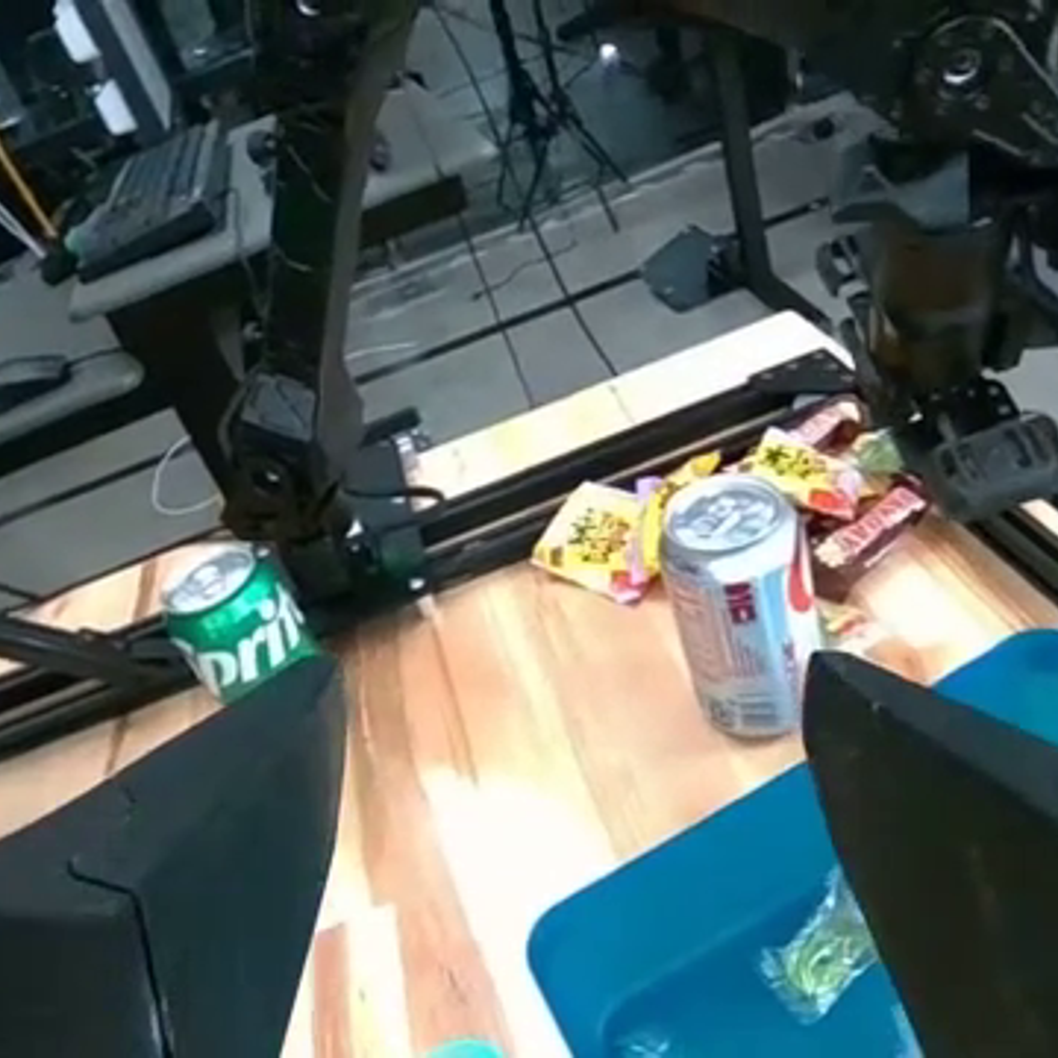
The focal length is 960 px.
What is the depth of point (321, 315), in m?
0.504
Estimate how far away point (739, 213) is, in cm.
255.3
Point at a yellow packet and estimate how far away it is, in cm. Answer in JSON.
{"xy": [586, 539], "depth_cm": 61.4}
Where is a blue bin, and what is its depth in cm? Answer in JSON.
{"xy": [650, 941], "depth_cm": 37.9}
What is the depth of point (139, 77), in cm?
194.3
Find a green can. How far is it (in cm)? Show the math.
Location: (233, 618)
Edges: (183, 649), (287, 589)
Size in the image = √((287 - 183)² + (649 - 589)²) = 120 px
True size ≈ 6.2 cm
Distance from the camera = focal length · true size / size in the image = 960 · 6.2 / 120 = 49.6 cm
